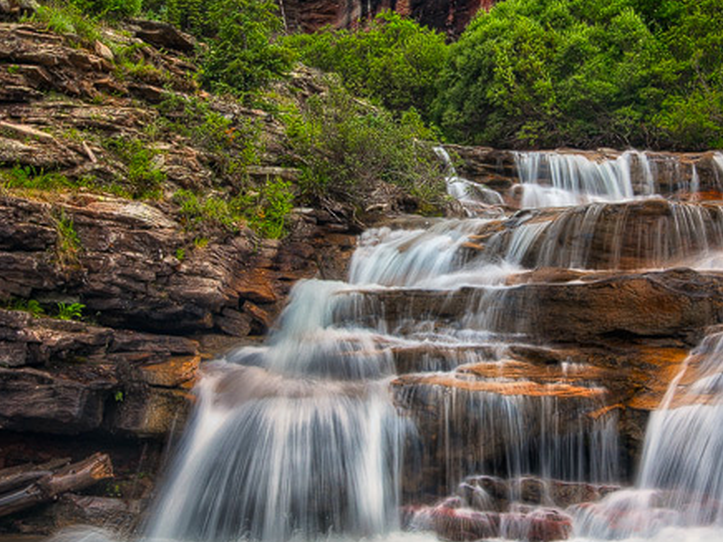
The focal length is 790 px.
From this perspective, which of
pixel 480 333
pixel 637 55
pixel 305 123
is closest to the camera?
pixel 480 333

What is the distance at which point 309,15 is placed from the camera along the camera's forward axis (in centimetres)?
5535

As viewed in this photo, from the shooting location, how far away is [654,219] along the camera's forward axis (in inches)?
666

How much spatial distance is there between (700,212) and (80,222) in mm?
12526

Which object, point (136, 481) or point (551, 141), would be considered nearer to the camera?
point (136, 481)

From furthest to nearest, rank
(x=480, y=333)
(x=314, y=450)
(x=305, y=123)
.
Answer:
1. (x=305, y=123)
2. (x=480, y=333)
3. (x=314, y=450)

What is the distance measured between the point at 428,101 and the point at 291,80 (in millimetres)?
9733

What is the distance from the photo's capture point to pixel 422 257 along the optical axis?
18291mm

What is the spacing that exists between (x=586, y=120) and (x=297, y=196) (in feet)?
49.2

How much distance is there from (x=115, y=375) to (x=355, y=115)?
40.8ft

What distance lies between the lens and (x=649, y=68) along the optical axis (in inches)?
1119

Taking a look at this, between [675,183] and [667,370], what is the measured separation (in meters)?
12.2

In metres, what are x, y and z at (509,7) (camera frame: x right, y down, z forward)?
(7.03, -12.45, 35.52)

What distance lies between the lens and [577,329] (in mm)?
13186

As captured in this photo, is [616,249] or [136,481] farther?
[616,249]

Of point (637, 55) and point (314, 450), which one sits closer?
point (314, 450)

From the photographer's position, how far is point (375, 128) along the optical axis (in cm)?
2281

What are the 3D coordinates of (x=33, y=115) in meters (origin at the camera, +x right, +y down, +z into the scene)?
(-6.08, -3.03, 15.86)

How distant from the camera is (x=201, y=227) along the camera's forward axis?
51.0 ft

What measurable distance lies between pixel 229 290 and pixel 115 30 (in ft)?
33.2

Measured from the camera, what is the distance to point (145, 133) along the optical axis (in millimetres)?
17228

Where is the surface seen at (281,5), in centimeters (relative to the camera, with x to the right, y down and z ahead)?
(-549, -1896, 5589)

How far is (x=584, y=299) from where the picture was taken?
13.3 meters
